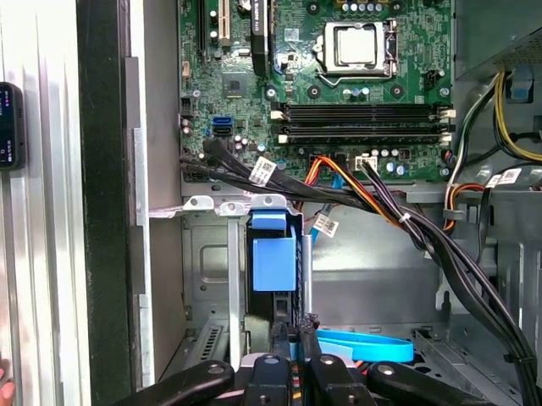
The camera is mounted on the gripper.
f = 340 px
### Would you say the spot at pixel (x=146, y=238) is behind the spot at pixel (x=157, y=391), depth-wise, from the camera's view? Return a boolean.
true

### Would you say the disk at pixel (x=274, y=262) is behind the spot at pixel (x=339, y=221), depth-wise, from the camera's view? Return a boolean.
false

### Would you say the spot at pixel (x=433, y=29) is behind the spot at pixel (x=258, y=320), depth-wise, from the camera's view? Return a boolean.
true

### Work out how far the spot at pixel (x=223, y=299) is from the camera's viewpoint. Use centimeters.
31.9

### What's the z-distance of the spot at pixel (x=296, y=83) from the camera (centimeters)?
29.9

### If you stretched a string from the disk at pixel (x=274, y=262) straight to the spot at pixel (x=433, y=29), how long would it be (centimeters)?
27.5

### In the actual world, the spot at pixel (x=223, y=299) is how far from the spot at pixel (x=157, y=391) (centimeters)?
22.8

